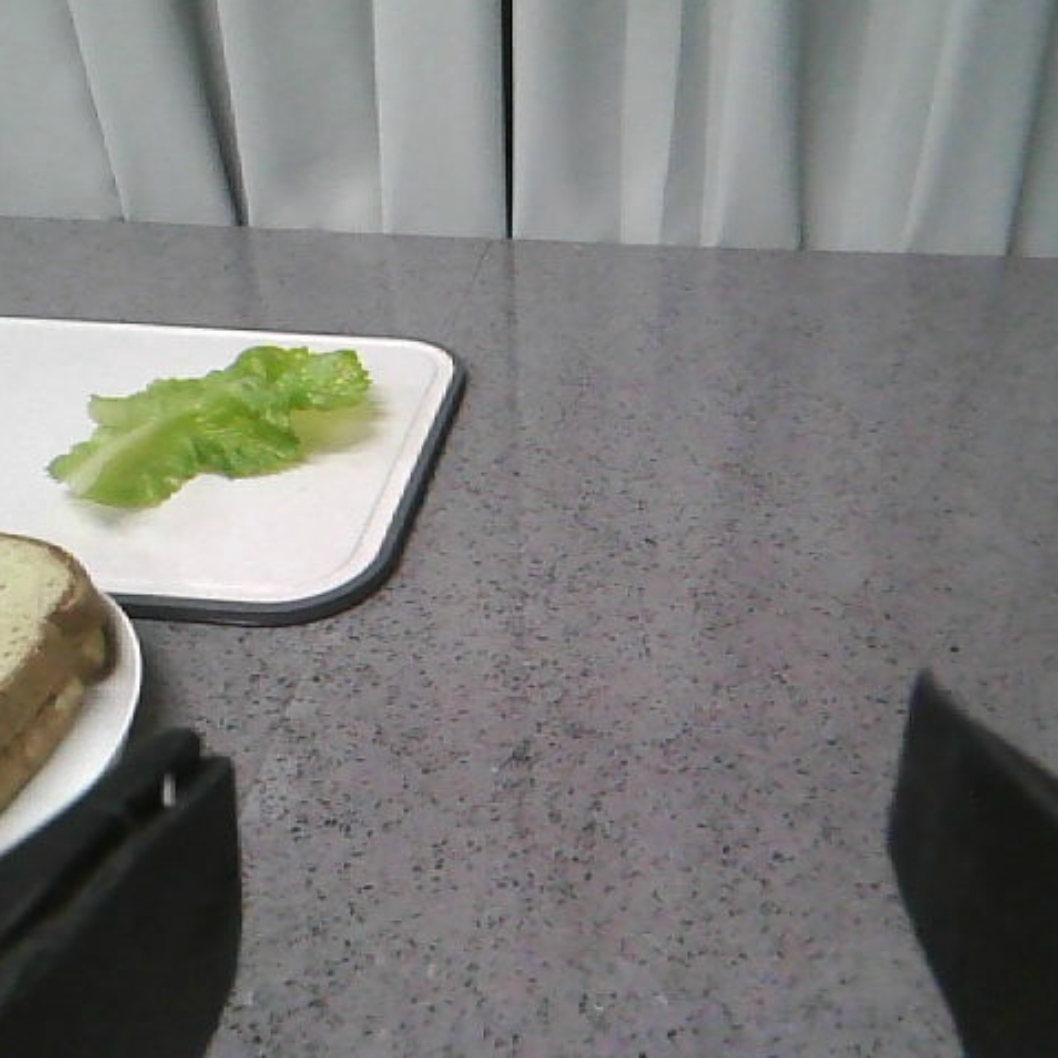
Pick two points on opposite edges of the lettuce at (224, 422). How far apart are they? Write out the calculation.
Physical size ≈ 14.8 cm
Edge pixels: (53, 476), (368, 378)
Size in the image = √((368 − 53)² + (476 − 378)²) = 330 px
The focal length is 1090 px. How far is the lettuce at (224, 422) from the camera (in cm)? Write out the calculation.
Depth = focal length × physical size ÷ size in the image = 1090 × 14.8 ÷ 330 = 48.9 cm
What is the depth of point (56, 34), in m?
0.727
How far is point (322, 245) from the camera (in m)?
0.760
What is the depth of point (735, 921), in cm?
30.9
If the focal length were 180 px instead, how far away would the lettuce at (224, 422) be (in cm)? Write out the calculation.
Depth = focal length × physical size ÷ size in the image = 180 × 14.8 ÷ 330 = 8.1 cm
